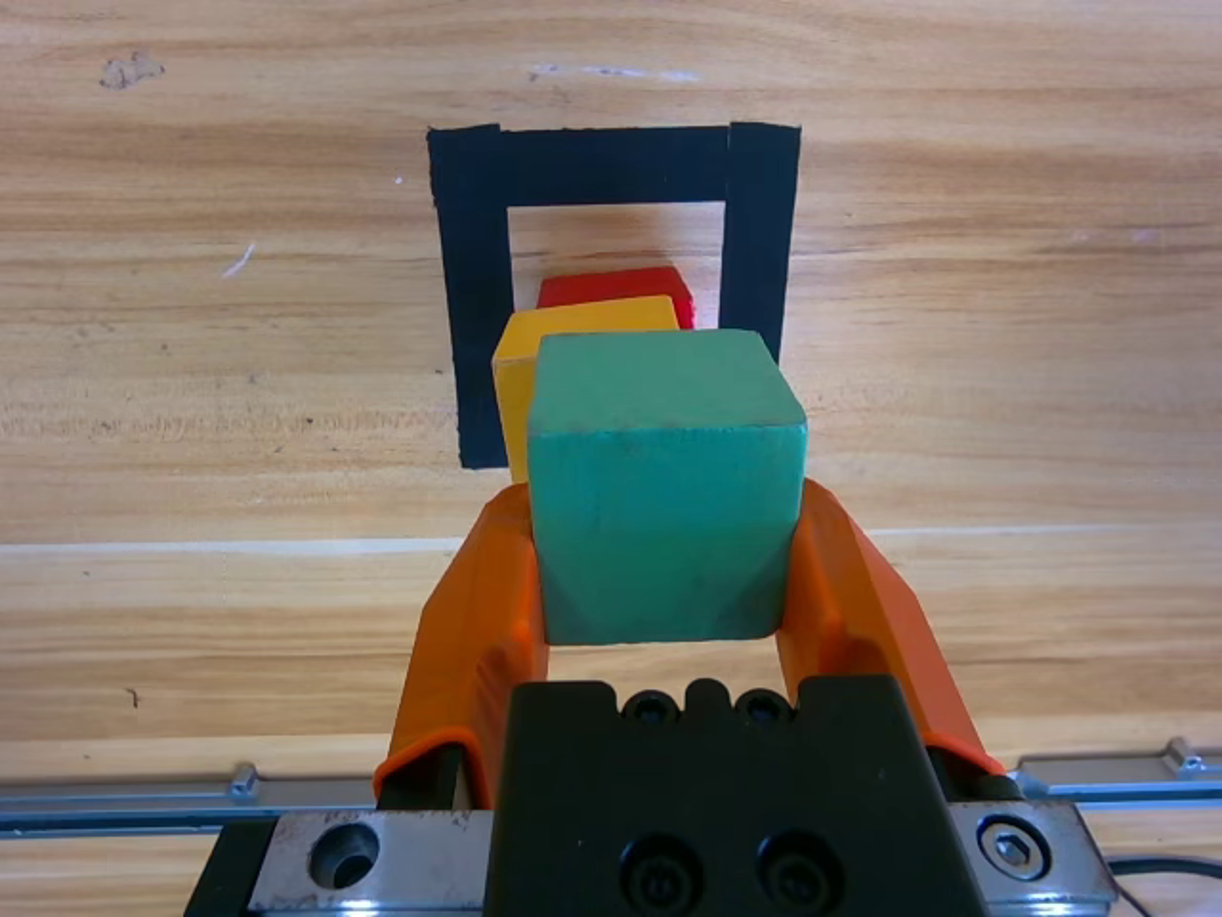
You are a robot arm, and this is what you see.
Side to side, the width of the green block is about 0.038 m.
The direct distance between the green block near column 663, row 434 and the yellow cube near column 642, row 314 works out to 0.077 m.
